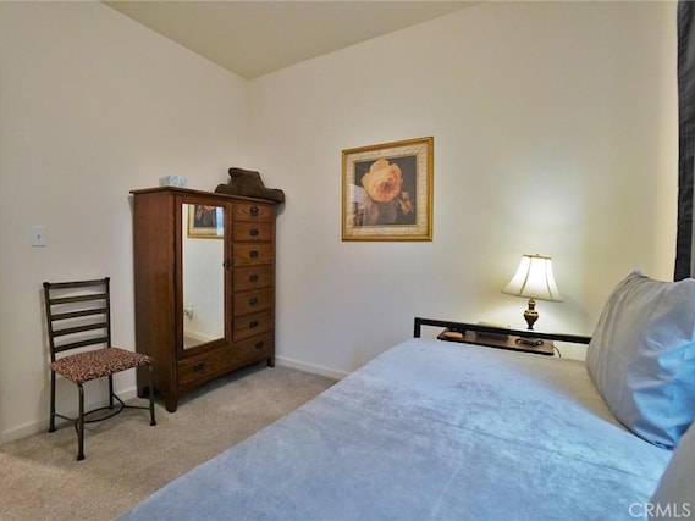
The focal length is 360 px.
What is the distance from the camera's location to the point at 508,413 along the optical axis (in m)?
1.18

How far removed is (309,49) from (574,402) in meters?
3.02

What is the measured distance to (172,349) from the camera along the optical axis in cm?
234

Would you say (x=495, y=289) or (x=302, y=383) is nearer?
(x=495, y=289)

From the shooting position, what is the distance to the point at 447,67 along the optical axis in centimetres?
256

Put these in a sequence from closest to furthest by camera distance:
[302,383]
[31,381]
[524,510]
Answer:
[524,510]
[31,381]
[302,383]

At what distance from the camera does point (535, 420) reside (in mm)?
1132

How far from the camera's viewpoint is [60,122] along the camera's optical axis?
215cm

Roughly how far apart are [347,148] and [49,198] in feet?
6.83

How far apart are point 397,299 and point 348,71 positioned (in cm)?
191

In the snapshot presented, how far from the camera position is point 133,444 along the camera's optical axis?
1.95m

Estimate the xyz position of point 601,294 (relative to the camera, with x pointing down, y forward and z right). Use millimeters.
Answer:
(200, 2145, 1480)

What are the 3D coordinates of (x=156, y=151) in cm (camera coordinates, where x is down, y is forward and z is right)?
(-84, 271, -148)

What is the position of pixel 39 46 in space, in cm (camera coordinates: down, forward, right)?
(-127, 205, -182)

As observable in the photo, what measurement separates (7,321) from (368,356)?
2.35 metres

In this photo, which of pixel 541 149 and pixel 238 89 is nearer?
pixel 541 149

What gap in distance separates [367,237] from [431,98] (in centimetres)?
113

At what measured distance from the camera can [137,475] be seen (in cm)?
169

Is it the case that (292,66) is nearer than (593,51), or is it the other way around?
(593,51)

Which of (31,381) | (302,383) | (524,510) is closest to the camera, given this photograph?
(524,510)

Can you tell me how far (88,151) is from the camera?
2.29m

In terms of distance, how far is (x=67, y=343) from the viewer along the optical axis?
7.18ft

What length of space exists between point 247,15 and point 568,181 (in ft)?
7.94
